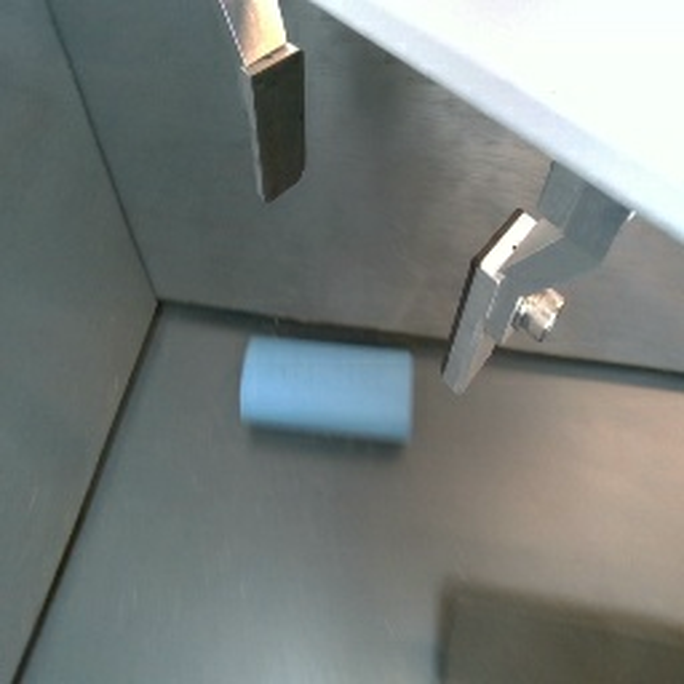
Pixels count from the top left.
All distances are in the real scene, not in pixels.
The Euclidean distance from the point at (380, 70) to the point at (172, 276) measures 17.4 cm.
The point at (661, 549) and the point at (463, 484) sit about 10.5 cm from each other.
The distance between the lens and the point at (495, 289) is 10.9 cm.
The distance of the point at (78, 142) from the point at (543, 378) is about 33.1 cm.
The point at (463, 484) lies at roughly 24.4 cm from the camera.
